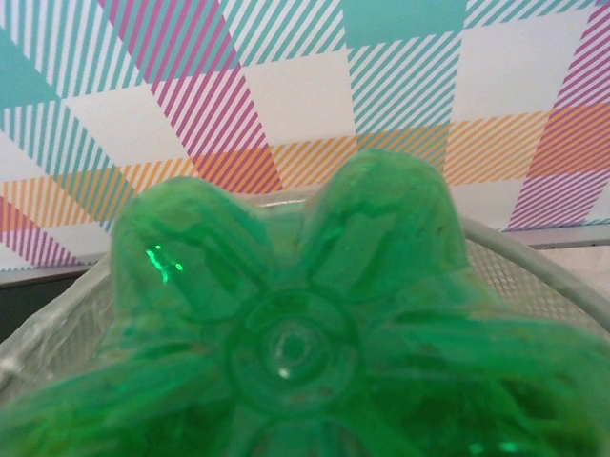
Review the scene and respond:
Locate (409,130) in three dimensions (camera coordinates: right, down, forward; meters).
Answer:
(0.104, -0.094, 0.356)

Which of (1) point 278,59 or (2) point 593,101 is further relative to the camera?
(2) point 593,101

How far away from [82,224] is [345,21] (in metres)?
0.420

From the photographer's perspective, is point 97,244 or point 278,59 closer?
point 278,59

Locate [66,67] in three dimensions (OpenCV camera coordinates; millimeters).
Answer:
(-199, -138, 314)

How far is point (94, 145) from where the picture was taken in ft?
1.263

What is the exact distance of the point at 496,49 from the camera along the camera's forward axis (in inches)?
11.41

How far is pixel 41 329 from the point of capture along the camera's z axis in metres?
0.157

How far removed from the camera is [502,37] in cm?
28.3

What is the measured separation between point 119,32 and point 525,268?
1.046ft

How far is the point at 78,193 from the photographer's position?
449 millimetres

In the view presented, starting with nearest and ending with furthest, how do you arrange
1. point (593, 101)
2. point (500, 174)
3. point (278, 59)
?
point (278, 59) < point (593, 101) < point (500, 174)

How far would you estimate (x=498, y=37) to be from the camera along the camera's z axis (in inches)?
11.13

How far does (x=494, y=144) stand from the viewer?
36.6 centimetres

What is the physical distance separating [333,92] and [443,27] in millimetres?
98

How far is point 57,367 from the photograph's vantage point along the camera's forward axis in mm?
159

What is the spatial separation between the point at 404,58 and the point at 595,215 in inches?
13.07

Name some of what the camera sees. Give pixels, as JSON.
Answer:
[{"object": "green bottle", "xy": [286, 324]}]
